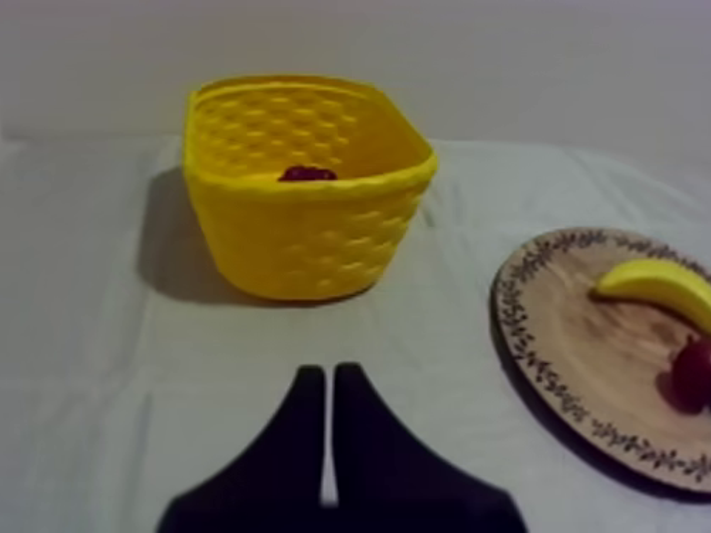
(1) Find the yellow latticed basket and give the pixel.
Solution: x=307, y=234
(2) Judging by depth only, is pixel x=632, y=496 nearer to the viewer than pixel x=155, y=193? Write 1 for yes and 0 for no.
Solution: 1
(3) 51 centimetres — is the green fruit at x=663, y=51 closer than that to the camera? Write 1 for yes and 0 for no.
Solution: I don't see any green fruit in this image.
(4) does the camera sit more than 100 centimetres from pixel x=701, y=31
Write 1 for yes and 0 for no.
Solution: 0
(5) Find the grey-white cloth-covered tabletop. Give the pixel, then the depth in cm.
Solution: x=51, y=355, 36 centimetres
